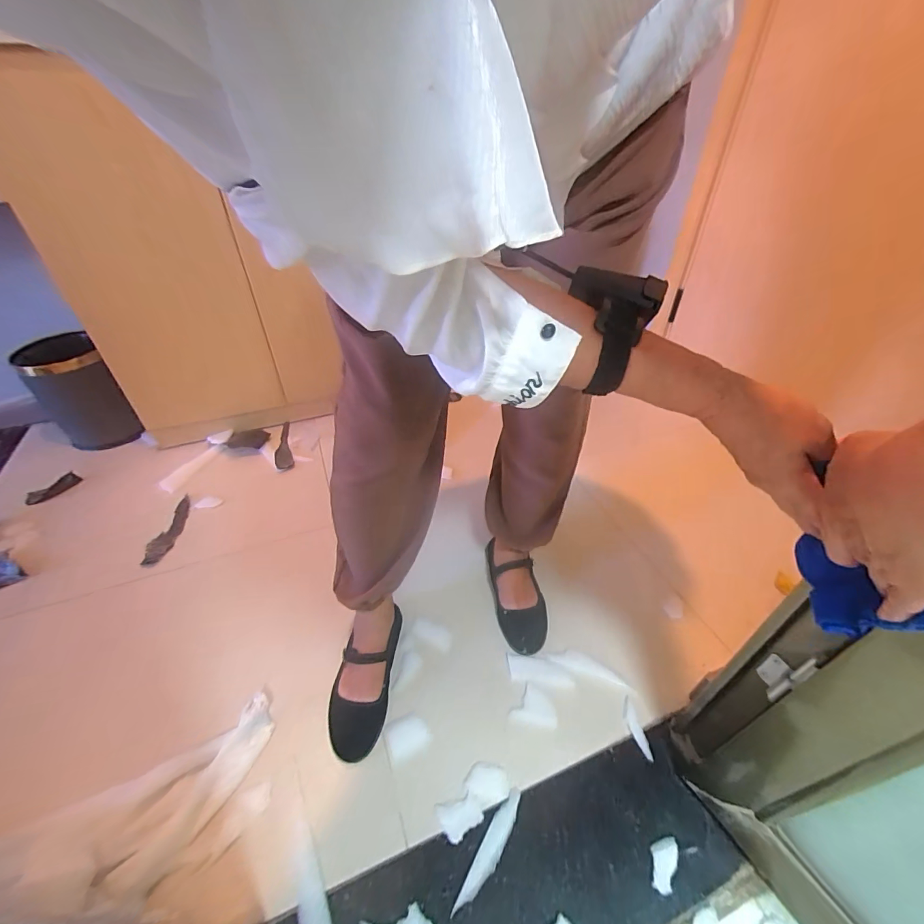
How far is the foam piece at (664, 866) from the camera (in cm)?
53.5
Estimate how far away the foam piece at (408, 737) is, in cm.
63.1
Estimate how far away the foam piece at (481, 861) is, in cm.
54.5
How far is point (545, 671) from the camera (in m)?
0.715
